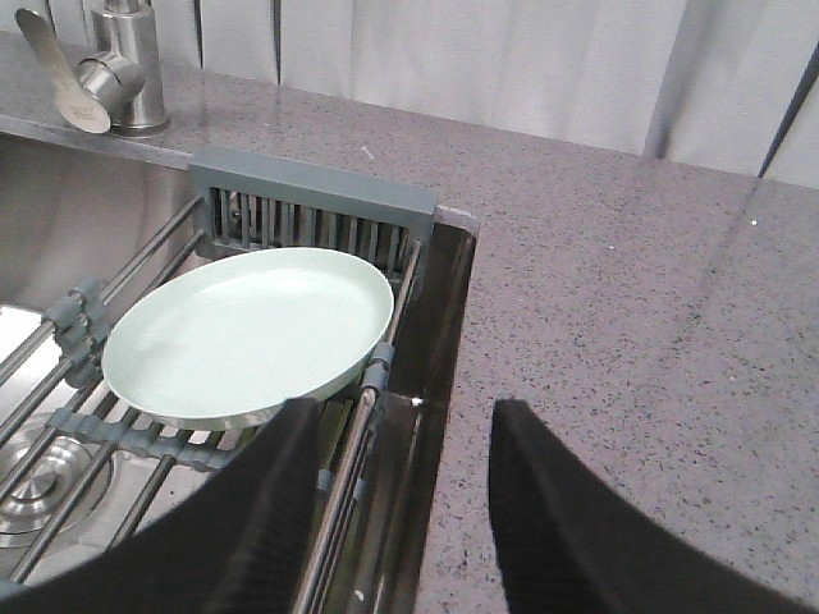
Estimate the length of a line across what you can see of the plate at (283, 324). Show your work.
Real size ≈ 17.7 cm
Endpoints: (113, 389), (388, 285)
Size in pixels = √((388 - 113)² + (389 - 285)²) = 294 px
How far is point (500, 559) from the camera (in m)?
0.109
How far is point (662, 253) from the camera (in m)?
0.470
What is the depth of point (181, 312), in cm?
44.4
